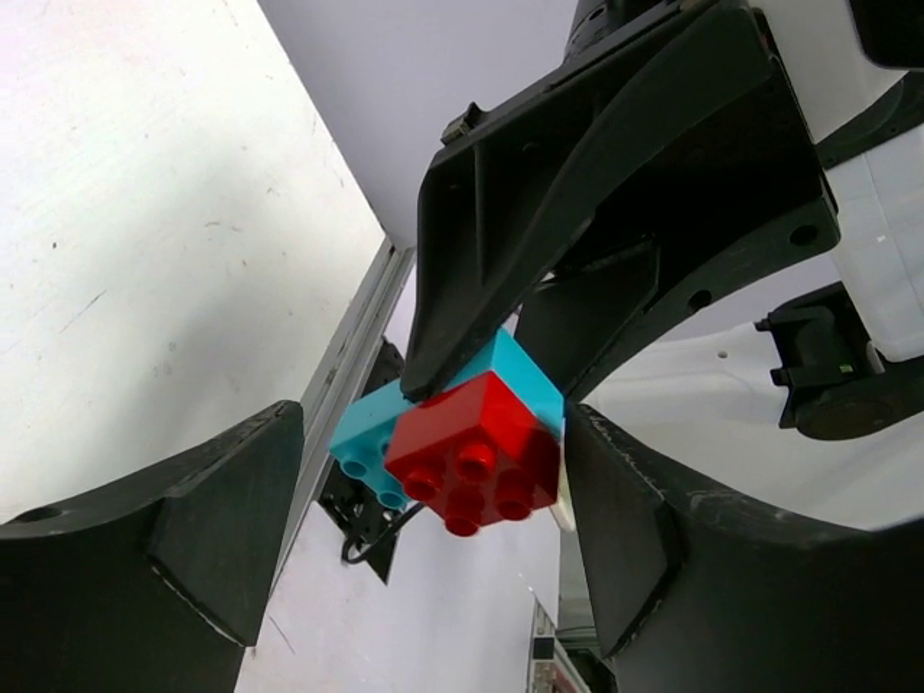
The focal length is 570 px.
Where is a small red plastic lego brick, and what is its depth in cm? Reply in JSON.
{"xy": [472, 455], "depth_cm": 12.7}
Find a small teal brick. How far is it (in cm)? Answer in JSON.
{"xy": [501, 357], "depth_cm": 14.8}
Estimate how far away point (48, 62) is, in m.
0.313
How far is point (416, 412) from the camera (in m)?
0.150
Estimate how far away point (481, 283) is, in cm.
15.4
